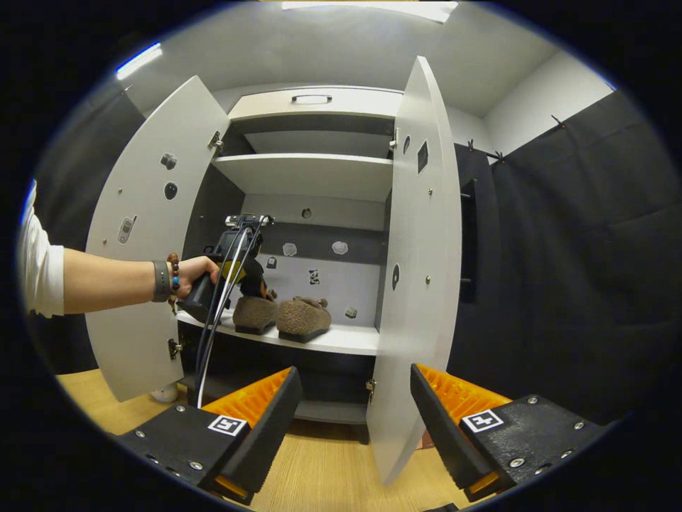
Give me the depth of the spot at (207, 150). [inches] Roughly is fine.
Around 17 in.
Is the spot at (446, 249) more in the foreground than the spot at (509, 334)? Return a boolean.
True
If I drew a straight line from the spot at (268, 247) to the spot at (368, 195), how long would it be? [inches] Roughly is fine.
Around 15 in.
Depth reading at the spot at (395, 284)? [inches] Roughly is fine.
Around 13 in.
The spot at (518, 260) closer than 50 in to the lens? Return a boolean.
True
